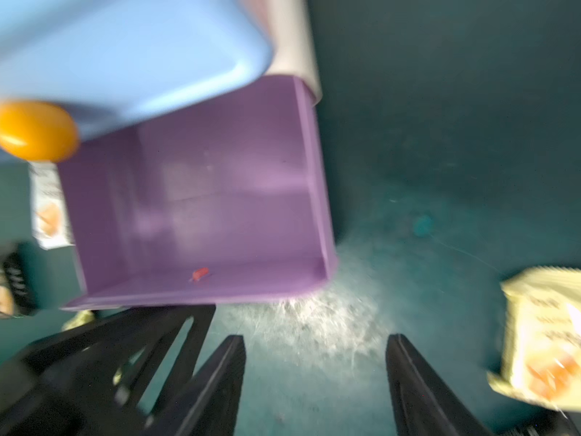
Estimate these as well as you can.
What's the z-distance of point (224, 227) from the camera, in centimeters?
approximately 20.8 cm
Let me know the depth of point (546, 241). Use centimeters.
approximately 14.8 cm
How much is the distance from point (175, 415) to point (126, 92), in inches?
approximately 4.7 in
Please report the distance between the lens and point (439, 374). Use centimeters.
approximately 17.4 cm
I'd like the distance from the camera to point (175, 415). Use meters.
approximately 0.063 m
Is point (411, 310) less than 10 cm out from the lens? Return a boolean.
false
